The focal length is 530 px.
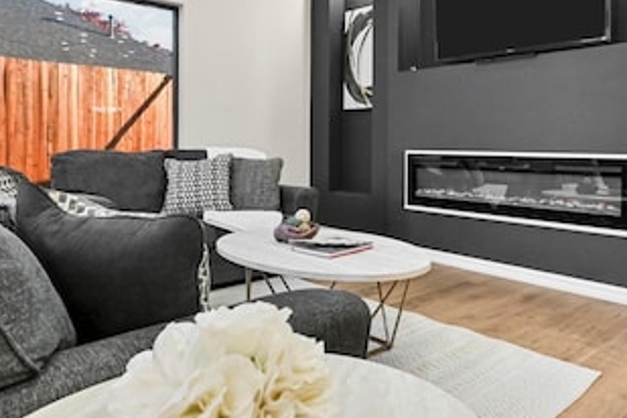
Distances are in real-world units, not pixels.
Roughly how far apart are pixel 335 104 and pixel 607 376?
3.72m

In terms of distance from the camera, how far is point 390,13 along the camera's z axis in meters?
4.35

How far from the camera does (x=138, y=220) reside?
44.0 inches

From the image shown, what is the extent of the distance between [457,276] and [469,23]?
1852mm

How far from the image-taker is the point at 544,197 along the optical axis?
346 centimetres

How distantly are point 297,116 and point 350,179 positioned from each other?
0.83 metres

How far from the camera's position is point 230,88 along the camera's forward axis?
4885 millimetres

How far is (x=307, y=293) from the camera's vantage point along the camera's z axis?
133 cm

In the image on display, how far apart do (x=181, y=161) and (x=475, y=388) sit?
2.63 meters

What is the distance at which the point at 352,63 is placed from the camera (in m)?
5.08

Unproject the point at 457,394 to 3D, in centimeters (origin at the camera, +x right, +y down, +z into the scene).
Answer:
(54, 67, 200)

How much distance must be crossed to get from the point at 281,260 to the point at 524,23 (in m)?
2.49

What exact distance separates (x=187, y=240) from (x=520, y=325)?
7.15 feet

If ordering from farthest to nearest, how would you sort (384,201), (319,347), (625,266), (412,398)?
(384,201)
(625,266)
(412,398)
(319,347)

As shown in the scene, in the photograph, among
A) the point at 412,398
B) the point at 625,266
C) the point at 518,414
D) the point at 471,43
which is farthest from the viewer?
the point at 471,43

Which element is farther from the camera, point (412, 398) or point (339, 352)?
point (339, 352)

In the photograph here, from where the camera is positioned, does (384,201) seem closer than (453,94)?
No

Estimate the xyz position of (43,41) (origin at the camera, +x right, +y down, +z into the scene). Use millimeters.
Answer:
(-1981, -1267, 4051)

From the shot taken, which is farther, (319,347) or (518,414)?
(518,414)

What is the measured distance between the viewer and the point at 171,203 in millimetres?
3784

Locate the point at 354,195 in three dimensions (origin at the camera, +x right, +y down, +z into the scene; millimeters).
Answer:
(398, -144, 4902)

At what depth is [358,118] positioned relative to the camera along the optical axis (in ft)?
17.1

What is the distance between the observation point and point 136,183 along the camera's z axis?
150 inches
